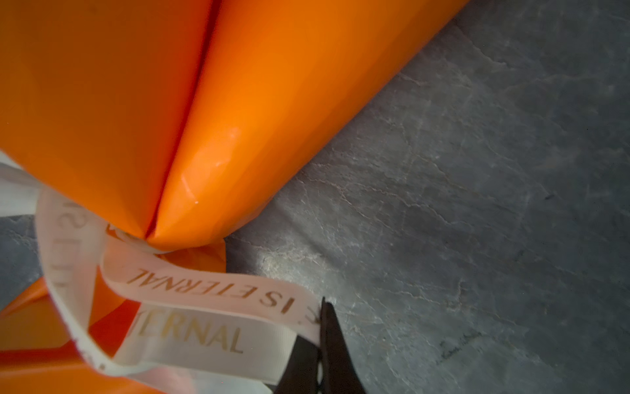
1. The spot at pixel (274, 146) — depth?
Close to 8.9 centimeters.
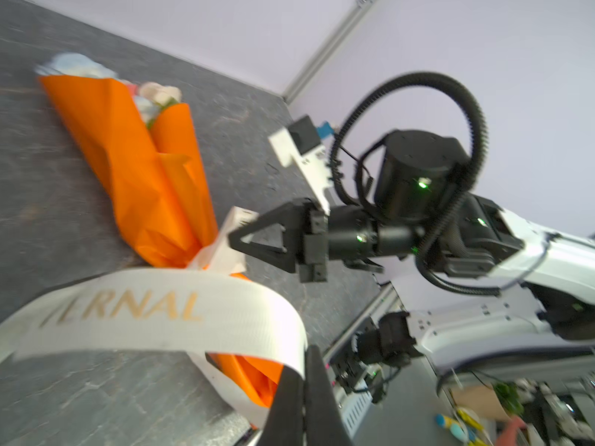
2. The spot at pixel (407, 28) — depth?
Close to 69.3 centimeters.
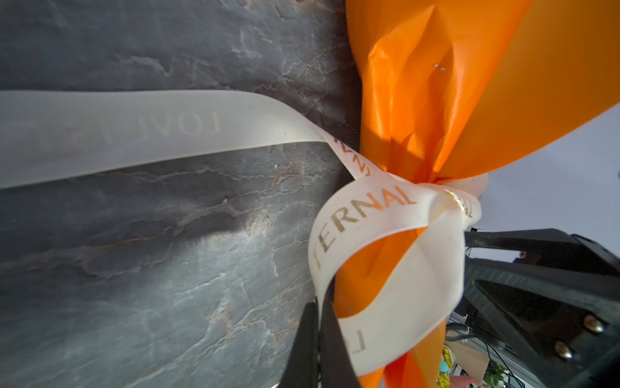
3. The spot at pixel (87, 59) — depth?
Close to 7.2 centimeters.
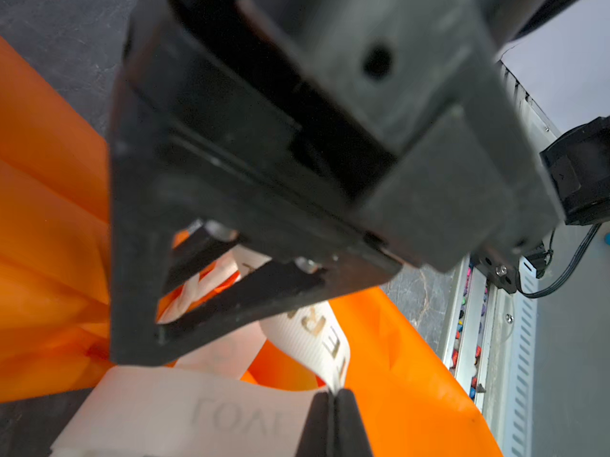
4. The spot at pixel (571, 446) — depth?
Close to 32.9 centimeters.
